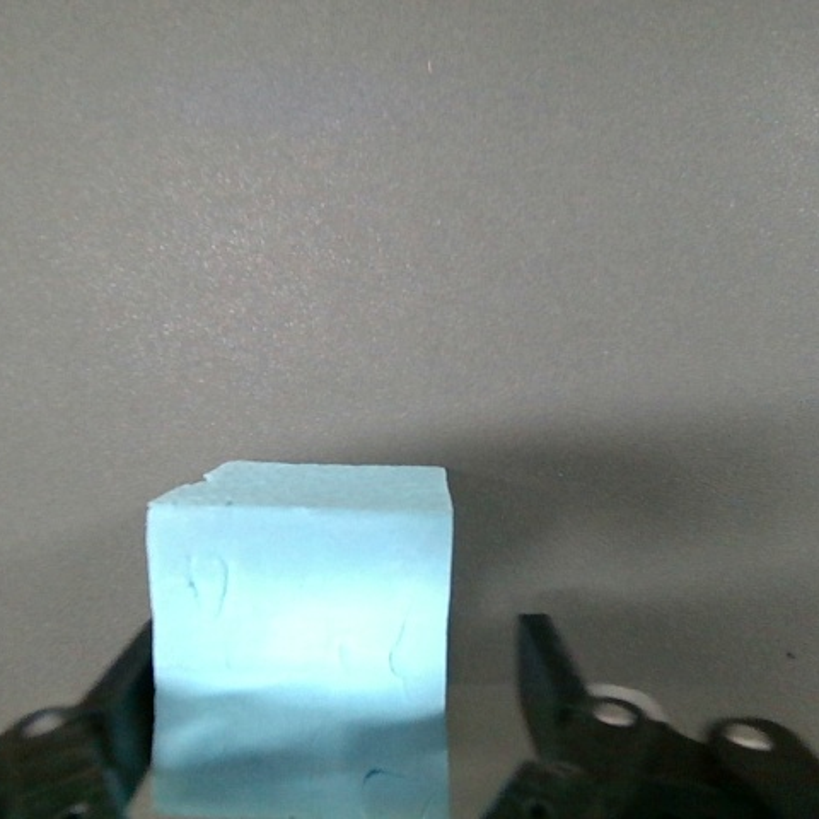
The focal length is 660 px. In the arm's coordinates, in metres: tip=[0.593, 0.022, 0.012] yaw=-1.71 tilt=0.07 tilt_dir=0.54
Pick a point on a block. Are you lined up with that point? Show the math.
Block: at (301, 616)
Where the gripper would land: (352, 666)
Gap right in the picture ≈ -0.002 m
Gap up in the picture ≈ 0.029 m
Picture right, in the arm's axes = (cos(yaw), sin(yaw)) = (cos(-1.71), sin(-1.71)) = (-0.139, -0.990)
Picture up, in the arm's axes = (-sin(yaw), cos(yaw)) = (0.990, -0.139)
Move = gap right × picture right + gap up × picture up = -0.002 × (-0.139, -0.990) + 0.029 × (0.990, -0.139) = (0.029, -0.002) m
Goal = tip + move = (0.593, 0.022) + (0.029, -0.002) = (0.622, 0.020) m
Distance to move = √(0.029² + (-0.002)²) = 0.029 m
Lined up (within 0.02 m)? 0.029 ≥ 0.02, so no
